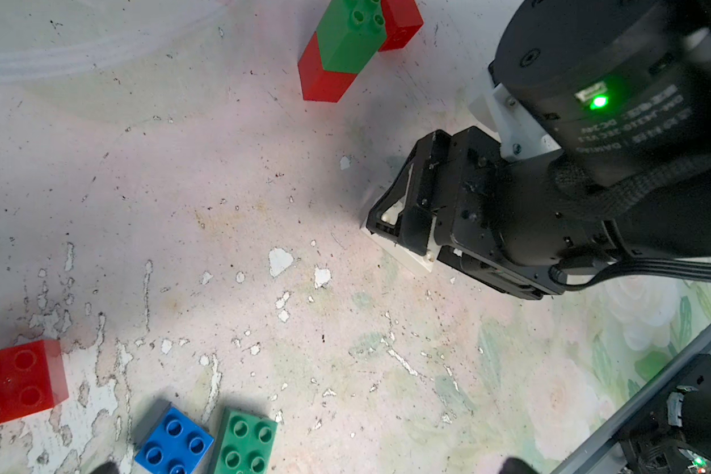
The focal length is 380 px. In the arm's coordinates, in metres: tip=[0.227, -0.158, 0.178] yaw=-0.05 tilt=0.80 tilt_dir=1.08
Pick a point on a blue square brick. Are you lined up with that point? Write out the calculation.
Blue square brick: pixel (176, 445)
Where the gripper would land, going straight down: (206, 393)
Error right in the picture ~ -0.018 m
Error up in the picture ~ -0.024 m
Picture right, in the arm's axes = (cos(yaw), sin(yaw)) = (cos(-0.05), sin(-0.05)) = (0.999, -0.050)
Picture up, in the arm's axes = (-sin(yaw), cos(yaw)) = (0.050, 0.999)
Move = error right * picture right + error up * picture up = -0.018 * (0.999, -0.050) + (-0.024) * (0.050, 0.999) = (-0.019, -0.023) m
Goal = tip + move = (0.227, -0.158) + (-0.019, -0.023) = (0.208, -0.181) m
Length of the move = sqrt((-0.019)**2 + (-0.023)**2) = 0.030 m
Lined up (within 0.02 m)? 0.030 >= 0.02, so no
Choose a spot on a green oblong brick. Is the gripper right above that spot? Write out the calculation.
Green oblong brick: pixel (350, 27)
Where the gripper would land, going straight down: (206, 393)
Error right in the picture ~ 0.068 m
Error up in the picture ~ 0.219 m
Picture right, in the arm's axes = (cos(yaw), sin(yaw)) = (cos(-0.05), sin(-0.05)) = (0.999, -0.050)
Picture up, in the arm's axes = (-sin(yaw), cos(yaw)) = (0.050, 0.999)
Move = error right * picture right + error up * picture up = 0.068 * (0.999, -0.050) + 0.219 * (0.050, 0.999) = (0.079, 0.215) m
Goal = tip + move = (0.227, -0.158) + (0.079, 0.215) = (0.306, 0.057) m
Length of the move = sqrt(0.079**2 + 0.215**2) = 0.229 m
Lined up (within 0.02 m)? 0.229 >= 0.02, so no
